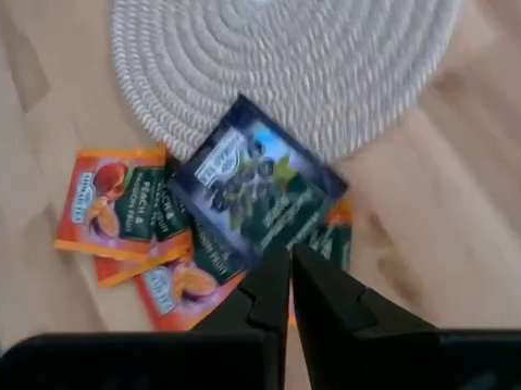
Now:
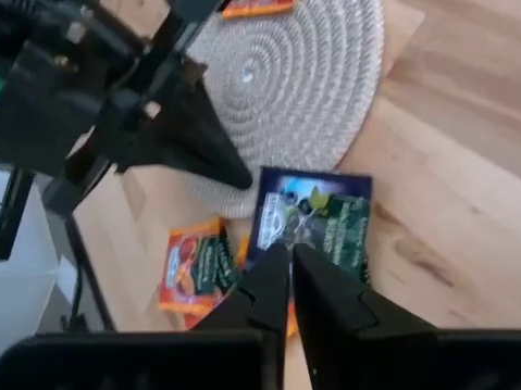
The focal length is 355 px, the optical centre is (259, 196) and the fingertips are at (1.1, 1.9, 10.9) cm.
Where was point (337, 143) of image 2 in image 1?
[359, 134]
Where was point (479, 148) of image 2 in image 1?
[498, 200]
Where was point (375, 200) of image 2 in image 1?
[371, 212]
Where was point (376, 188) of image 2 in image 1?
[377, 204]
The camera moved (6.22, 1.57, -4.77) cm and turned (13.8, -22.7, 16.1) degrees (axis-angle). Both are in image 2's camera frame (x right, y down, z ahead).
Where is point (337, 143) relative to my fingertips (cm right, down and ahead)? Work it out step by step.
Same point in image 1: (359, 134)
Lens distortion: small
Without the rotation = (359, 134) rotated by (-13.8, 22.7, -16.1) degrees = (519, 164)
Shift in x = 519 - 337 = 182 px
Pixels from centre = 519 - 259 = 260 px
Depth = (focal length * move right - pixels from centre * move ahead) / shift = (355 * 6.22 - 260 * (-4.77)) / 182 = (2208.1 - (-1240.2)) / 182 = 3448.3 / 182 = 18.9 cm
Right of the camera = (x - centre x) * depth / focal length = (337 - 259) * 18.9 / 355 = 4.2 cm
Down from the camera = (y - centre y) * depth / focal length = (143 - 196) * 18.9 / 355 = -2.8 cm
Offset = (right, down, depth) - fingertips = (4.2, -2.8, 18.9) - (1.1, 1.9, 10.9) = (3.1, -4.7, 8.0) cm
Between the fingers? no
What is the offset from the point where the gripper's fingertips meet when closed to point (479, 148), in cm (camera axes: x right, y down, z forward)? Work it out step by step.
Same point in image 1: (498, 200)
Lens distortion: small
Without the rotation = (498, 200) rotated by (-13.8, 22.7, -16.1) degrees = (801, 182)
Shift in x = 801 - 479 = 322 px
Pixels from centre = 801 - 259 = 542 px
Depth = (focal length * move right - pixels from centre * move ahead) / shift = (355 * 6.22 - 542 * (-4.77)) / 322 = (2208.1 - (-2585.34)) / 322 = 4793.44 / 322 = 14.9 cm
Right of the camera = (x - centre x) * depth / focal length = (479 - 259) * 14.9 / 355 = 9.2 cm
Down from the camera = (y - centre y) * depth / focal length = (148 - 196) * 14.9 / 355 = -2.0 cm
Offset = (right, down, depth) - fingertips = (9.2, -2.0, 14.9) - (1.1, 1.9, 10.9) = (8.1, -3.9, 4.0) cm
Between the fingers? no
